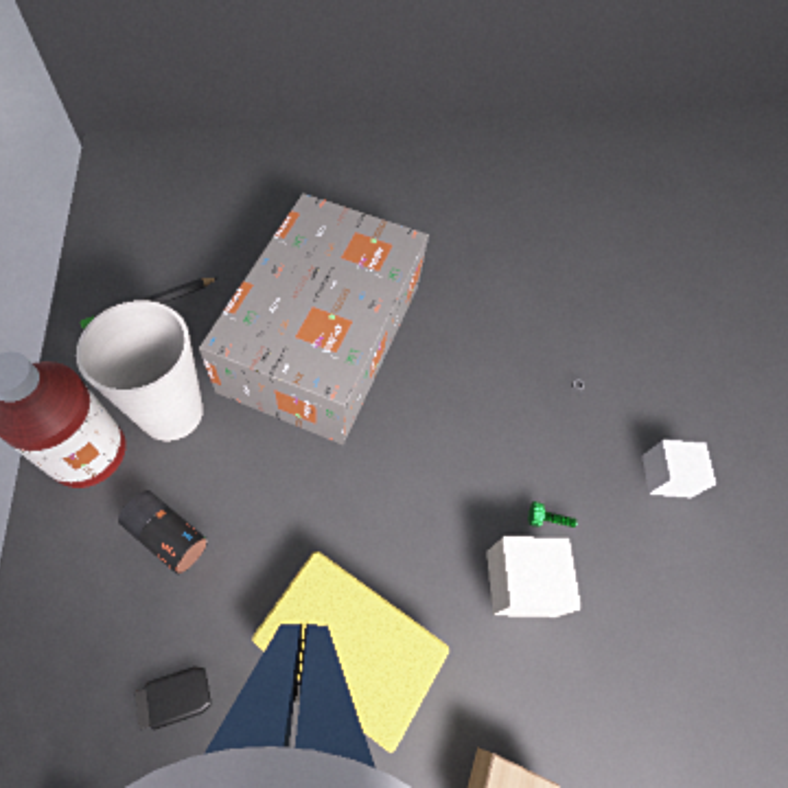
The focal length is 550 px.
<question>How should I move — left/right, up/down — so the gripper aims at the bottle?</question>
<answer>Left 7.2 inches and up 0.6 inches</answer>
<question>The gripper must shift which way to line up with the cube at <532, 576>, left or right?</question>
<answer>Right</answer>
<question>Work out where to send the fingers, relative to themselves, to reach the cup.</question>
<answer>Left 6.1 inches, up 1.6 inches and forward 11.4 inches</answer>
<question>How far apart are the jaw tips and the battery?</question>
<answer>9.9 inches</answer>
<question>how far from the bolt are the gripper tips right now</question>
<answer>12.1 inches</answer>
